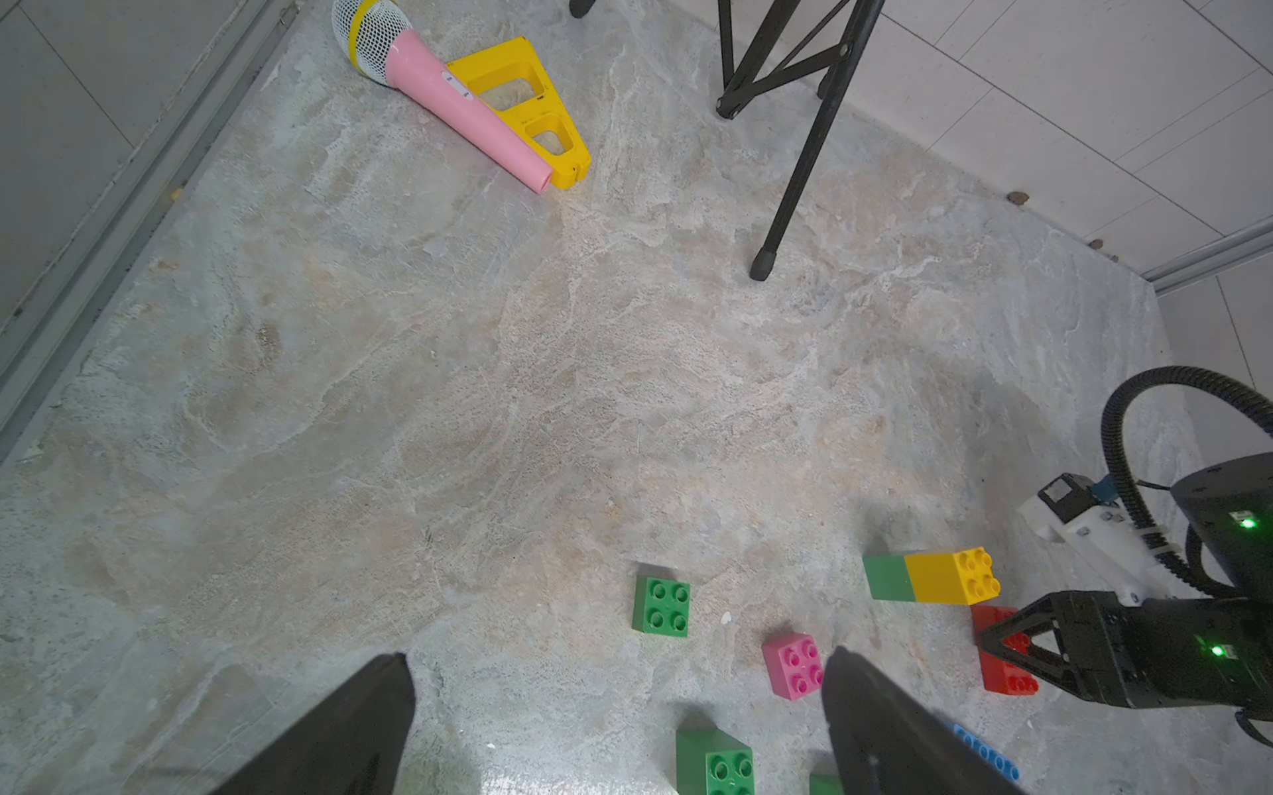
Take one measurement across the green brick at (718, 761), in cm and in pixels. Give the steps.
Physical size ≈ 4.6 cm
Edges: (676, 761), (753, 761)
Apparent size = 753 - 676 = 77 px
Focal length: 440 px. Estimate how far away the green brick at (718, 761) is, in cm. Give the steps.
Depth = focal length · physical size / apparent size = 440 · 4.6 / 77 = 26.3 cm
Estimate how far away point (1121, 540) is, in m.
0.314
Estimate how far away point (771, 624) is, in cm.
32.2
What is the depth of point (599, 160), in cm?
38.5
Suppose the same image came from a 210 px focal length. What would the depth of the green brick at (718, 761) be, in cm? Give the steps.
Depth = focal length · physical size / apparent size = 210 · 4.6 / 77 = 12.5 cm
